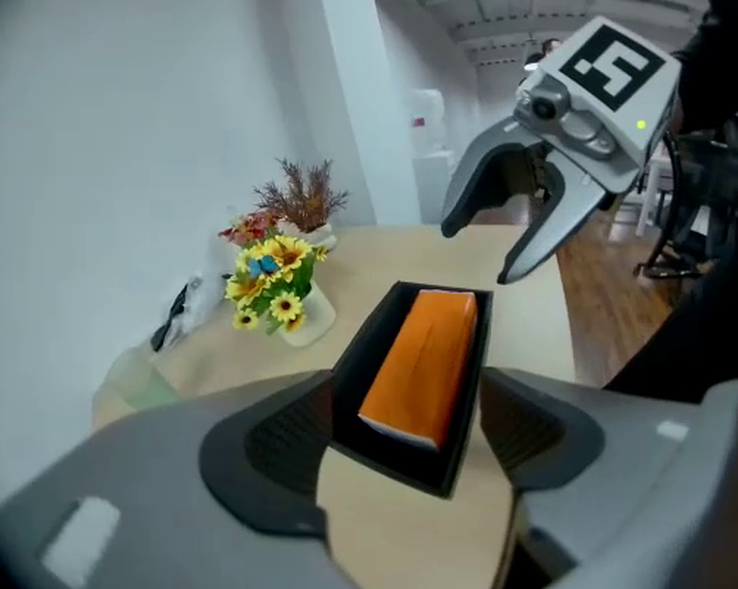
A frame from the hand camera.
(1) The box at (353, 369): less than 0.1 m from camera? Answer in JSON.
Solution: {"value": false}
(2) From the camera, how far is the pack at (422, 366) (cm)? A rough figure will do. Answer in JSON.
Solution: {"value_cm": 19}
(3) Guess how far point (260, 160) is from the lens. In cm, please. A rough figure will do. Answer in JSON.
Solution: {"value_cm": 80}
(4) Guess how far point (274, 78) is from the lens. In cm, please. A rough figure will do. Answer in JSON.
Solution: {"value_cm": 69}
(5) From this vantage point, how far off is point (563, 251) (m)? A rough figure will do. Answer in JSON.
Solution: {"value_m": 1.35}
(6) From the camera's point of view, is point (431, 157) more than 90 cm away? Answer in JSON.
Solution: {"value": true}
